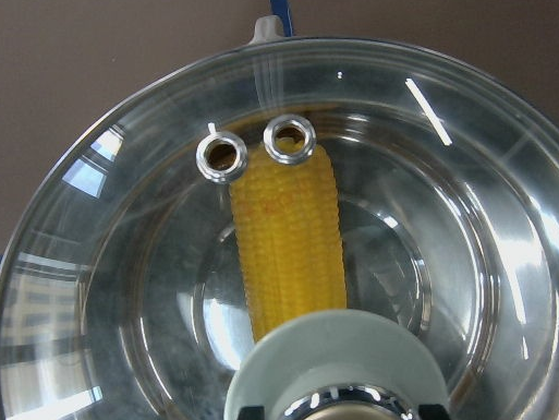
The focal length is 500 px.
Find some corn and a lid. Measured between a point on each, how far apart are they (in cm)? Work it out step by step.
Corn: at (284, 205), depth: about 22.9 cm
Lid: at (488, 241), depth: about 25.2 cm
Gap in the image plane: about 10.2 cm
Depth gap = 25.2 - 22.9 = 2.3 cm
Total distance = sqrt(gap in the image plane^2 + depth gap^2) = sqrt(10.2^2 + 2.3^2) = 10.5 cm
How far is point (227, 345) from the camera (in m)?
0.282
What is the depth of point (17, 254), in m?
0.173
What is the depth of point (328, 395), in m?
0.134
